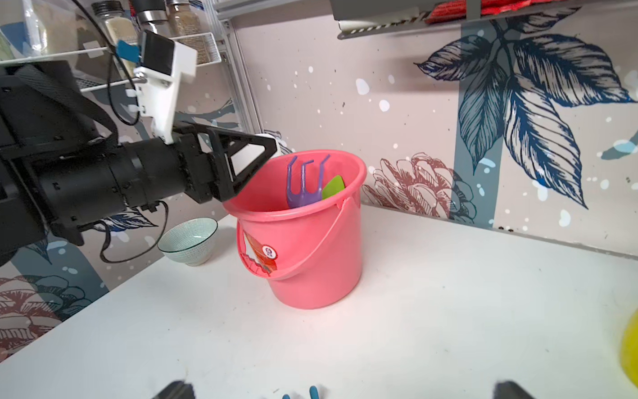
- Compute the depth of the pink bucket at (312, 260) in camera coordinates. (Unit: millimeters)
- around 391 mm
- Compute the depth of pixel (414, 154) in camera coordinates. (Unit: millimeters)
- around 646 mm
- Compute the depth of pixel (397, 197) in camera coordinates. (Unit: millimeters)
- around 705 mm
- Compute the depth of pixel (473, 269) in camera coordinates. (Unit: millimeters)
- around 470 mm
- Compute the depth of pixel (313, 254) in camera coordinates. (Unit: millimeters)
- around 381 mm
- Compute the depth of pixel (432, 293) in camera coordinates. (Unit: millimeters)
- around 444 mm
